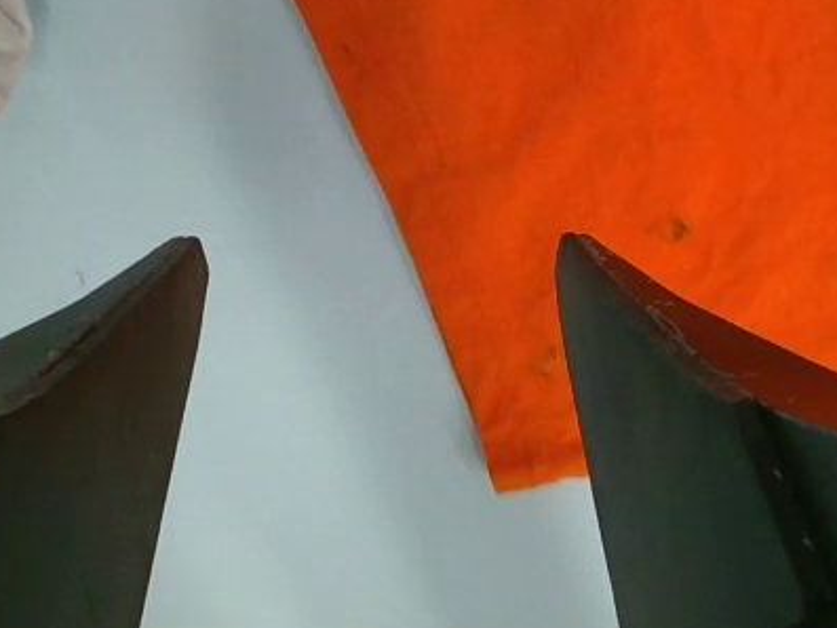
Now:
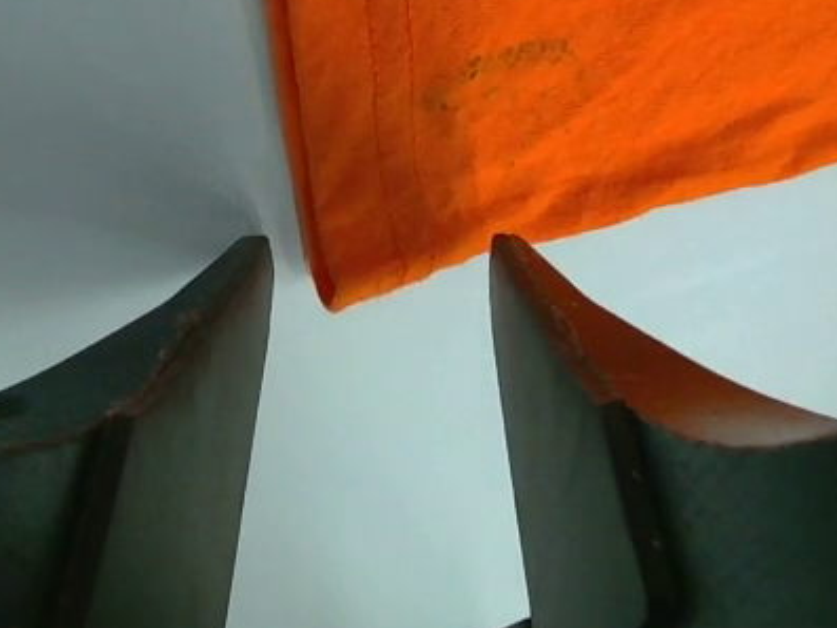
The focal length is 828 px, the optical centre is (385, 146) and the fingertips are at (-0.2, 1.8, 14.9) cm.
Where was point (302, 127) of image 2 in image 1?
[462, 379]
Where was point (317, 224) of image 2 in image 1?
[482, 436]
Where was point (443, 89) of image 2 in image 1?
[539, 363]
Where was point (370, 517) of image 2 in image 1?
out of view
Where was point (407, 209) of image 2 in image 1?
[533, 435]
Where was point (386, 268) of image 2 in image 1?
[522, 470]
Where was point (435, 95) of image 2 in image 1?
[536, 367]
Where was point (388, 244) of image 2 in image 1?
[522, 456]
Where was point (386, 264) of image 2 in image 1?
[522, 467]
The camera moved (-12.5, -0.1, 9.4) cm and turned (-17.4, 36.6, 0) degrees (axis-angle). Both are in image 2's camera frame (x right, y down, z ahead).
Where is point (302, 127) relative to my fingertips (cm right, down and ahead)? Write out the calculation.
In image 1: (462, 379)
Lens distortion: small
With the camera's turn undone = (462, 379) rotated by (17.4, -36.6, 0) degrees = (-114, 129)
Shift in x = -114 − 302 = -416 px
Pixels from centre = -114 − 385 = -499 px
Depth = (focal length × move right − pixels from centre × move ahead) ÷ shift = (828 × (-12.5) − (-499) × 9.4) ÷ (-416) = (-10350 − (-4690.6)) ÷ (-416) = -5659.4 ÷ (-416) = 13.6 cm
Right of the camera = (x − centre x) × depth ÷ focal length = (302 − 385) × 13.6 ÷ 828 = -1.4 cm
Down from the camera = (y − centre y) × depth ÷ focal length = (127 − 146) × 13.6 ÷ 828 = -0.3 cm
Offset = (right, down, depth) − fingertips = (-1.4, -0.3, 13.6) − (-0.2, 1.8, 14.9) = (-1.2, -2.1, -1.3) cm
Between the fingers? no
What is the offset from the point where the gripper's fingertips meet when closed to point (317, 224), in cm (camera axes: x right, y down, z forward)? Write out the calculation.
In image 1: (482, 436)
Lens distortion: small
With the camera's turn undone = (482, 436) rotated by (17.4, -36.6, 0) degrees = (-84, 186)
Shift in x = -84 − 317 = -401 px
Pixels from centre = -84 − 385 = -469 px
Depth = (focal length × move right − pixels from centre × move ahead) ÷ shift = (828 × (-12.5) − (-469) × 9.4) ÷ (-401) = (-10350 − (-4408.6)) ÷ (-401) = -5941.4 ÷ (-401) = 14.8 cm
Right of the camera = (x − centre x) × depth ÷ focal length = (317 − 385) × 14.8 ÷ 828 = -1.2 cm
Down from the camera = (y − centre y) × depth ÷ focal length = (224 − 146) × 14.8 ÷ 828 = 1.4 cm
Offset = (right, down, depth) − fingertips = (-1.2, 1.4, 14.8) − (-0.2, 1.8, 14.9) = (-1.0, -0.4, -0.1) cm
Between the fingers? yes
